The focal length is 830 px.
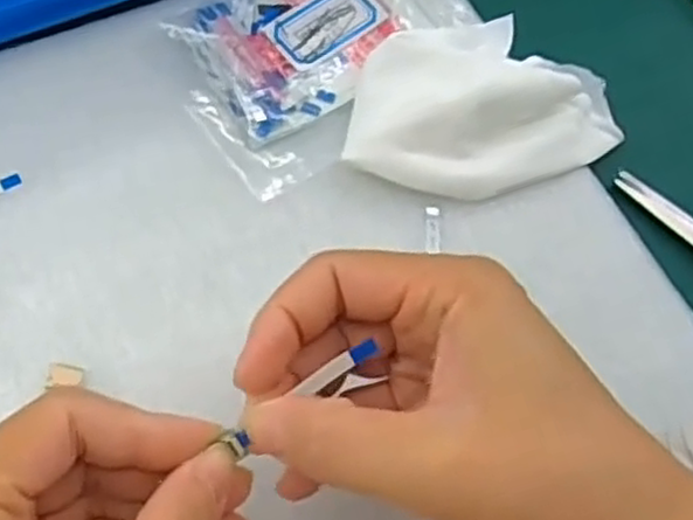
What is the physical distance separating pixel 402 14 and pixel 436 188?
0.289ft

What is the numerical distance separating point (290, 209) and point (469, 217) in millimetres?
73

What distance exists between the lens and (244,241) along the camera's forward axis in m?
0.326

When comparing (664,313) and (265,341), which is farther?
(664,313)

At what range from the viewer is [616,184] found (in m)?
0.375

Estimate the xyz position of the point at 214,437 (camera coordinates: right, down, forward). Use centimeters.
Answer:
(-3.8, 5.0, 23.7)

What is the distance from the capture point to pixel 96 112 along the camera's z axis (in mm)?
341

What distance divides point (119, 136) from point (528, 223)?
0.173m

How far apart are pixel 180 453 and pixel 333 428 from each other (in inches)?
1.71

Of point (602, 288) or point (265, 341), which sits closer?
point (265, 341)

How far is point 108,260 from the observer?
31.6cm

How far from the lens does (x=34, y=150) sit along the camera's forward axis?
0.329 m

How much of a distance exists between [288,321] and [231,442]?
0.123ft

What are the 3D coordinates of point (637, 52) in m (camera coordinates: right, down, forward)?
(0.144, -0.105, 0.431)

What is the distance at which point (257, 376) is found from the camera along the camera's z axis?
241mm

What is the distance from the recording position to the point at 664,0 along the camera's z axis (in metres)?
0.428

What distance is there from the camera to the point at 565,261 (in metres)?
0.350

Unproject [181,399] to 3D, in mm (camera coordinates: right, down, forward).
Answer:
(-59, 49, 294)

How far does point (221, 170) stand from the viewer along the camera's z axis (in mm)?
337

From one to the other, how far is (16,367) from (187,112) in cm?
12.5
